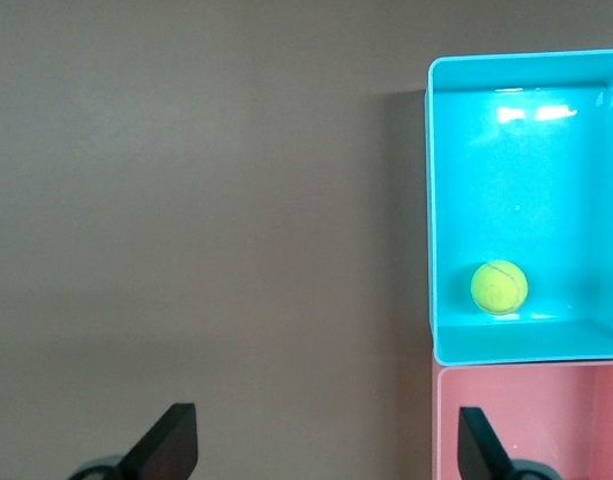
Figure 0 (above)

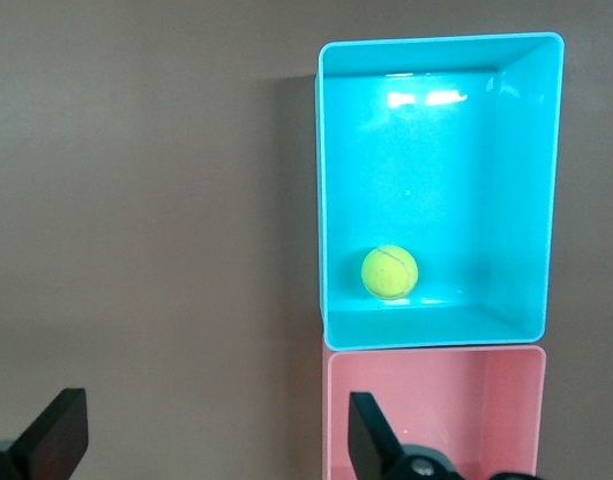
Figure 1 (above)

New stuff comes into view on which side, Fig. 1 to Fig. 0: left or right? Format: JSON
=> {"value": "left"}
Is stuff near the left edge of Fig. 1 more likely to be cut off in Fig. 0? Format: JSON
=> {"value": "no"}
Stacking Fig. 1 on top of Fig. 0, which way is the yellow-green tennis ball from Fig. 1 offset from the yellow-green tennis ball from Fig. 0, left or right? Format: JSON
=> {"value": "left"}
